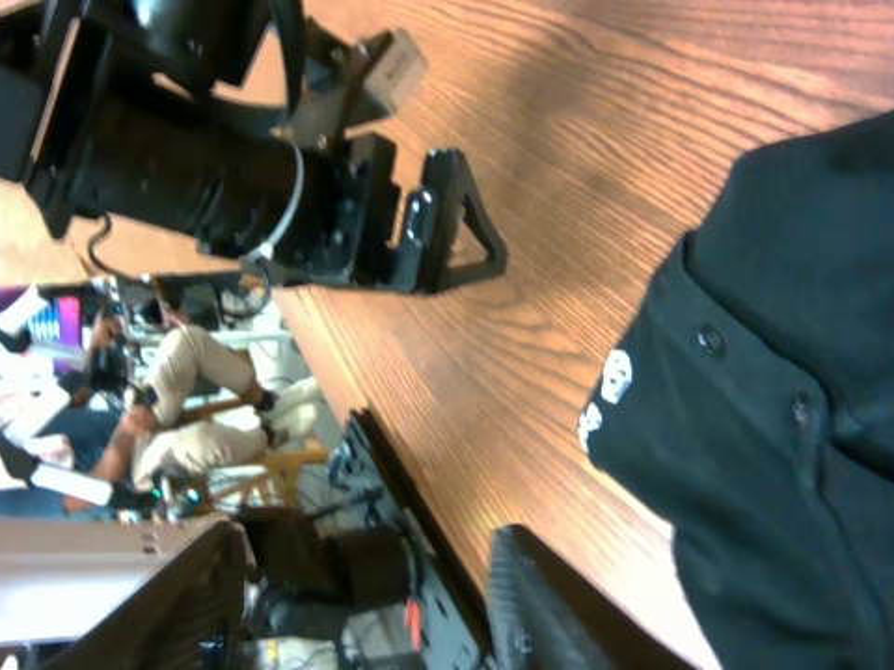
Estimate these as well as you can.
Is the dark fabric located at 779,434 sitting left or right of the fingertips? Answer in a sentence.
Answer: The lateral correction needed for the dark fabric located at 779,434 is to the right.
how far forward along the gripper's axis is the dark fabric located at 779,434 relative to the finger tips
Answer in a sentence.
Answer: Ignoring sideways offset, the dark fabric located at 779,434 is ahead of the fingertips along the tool axis by 10.7 centimetres.
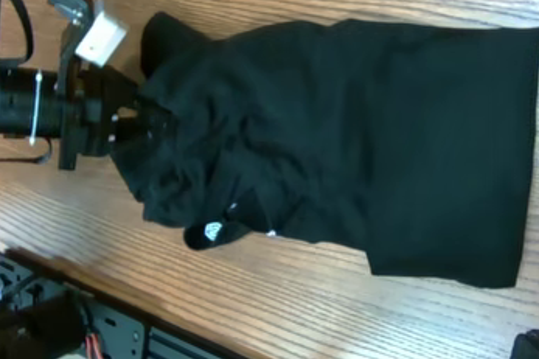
Is the dark fabric located at 342,132 sitting left or right of the fingertips? Answer in a sentence.
Answer: The lateral correction needed for the dark fabric located at 342,132 is to the right.
how far forward along the gripper's axis is the dark fabric located at 342,132 relative to the finger tips
Answer in a sentence.
Answer: Ignoring sideways offset, the dark fabric located at 342,132 is ahead of the fingertips along the tool axis by 30.9 centimetres.
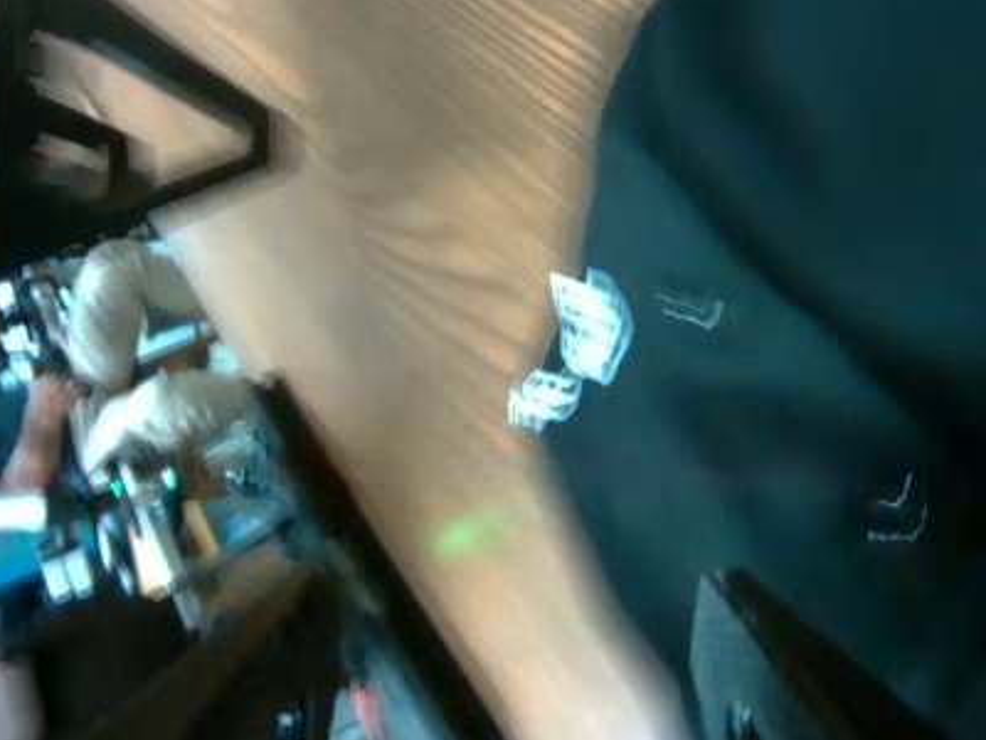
Is the dark fabric located at 957,129 sitting left or right of the fingertips? Answer in a sentence.
Answer: The lateral correction needed for the dark fabric located at 957,129 is to the right.
how far forward along the gripper's axis is the dark fabric located at 957,129 relative to the finger tips
Answer in a sentence.
Answer: Ignoring sideways offset, the dark fabric located at 957,129 is ahead of the fingertips along the tool axis by 5.3 centimetres.
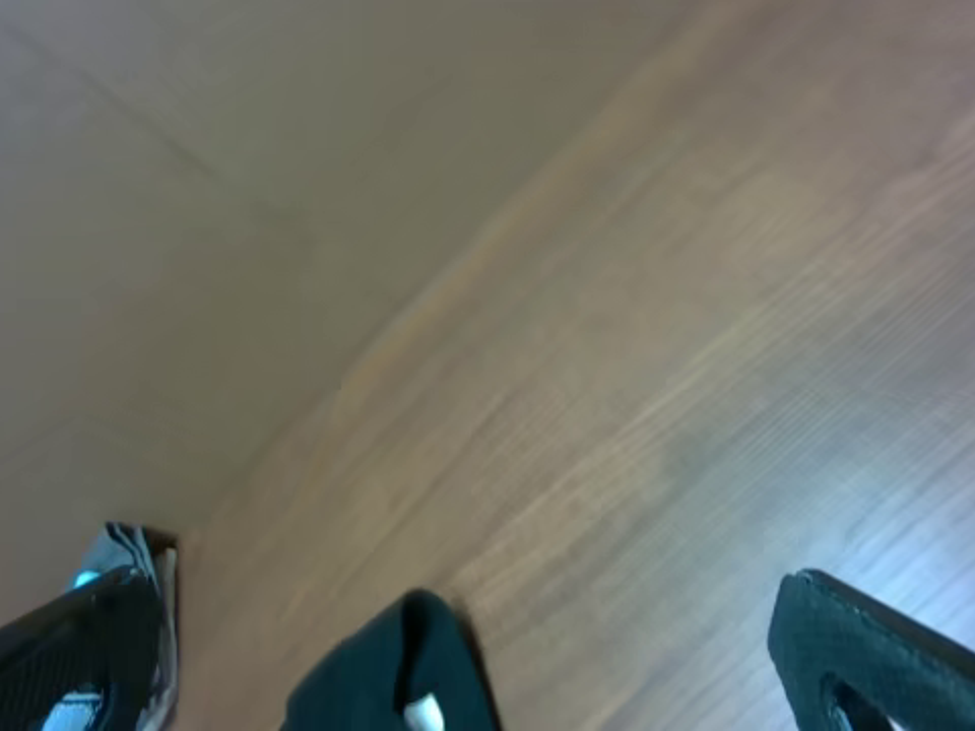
Is the dark fabric located at 405,658 sitting left or right of the fingertips? Answer in a sentence.
Answer: The lateral correction needed for the dark fabric located at 405,658 is to the left.
how far forward along the gripper's axis is the dark fabric located at 405,658 relative to the finger tips
Answer in a sentence.
Answer: Ignoring sideways offset, the dark fabric located at 405,658 is ahead of the fingertips along the tool axis by 28.3 centimetres.
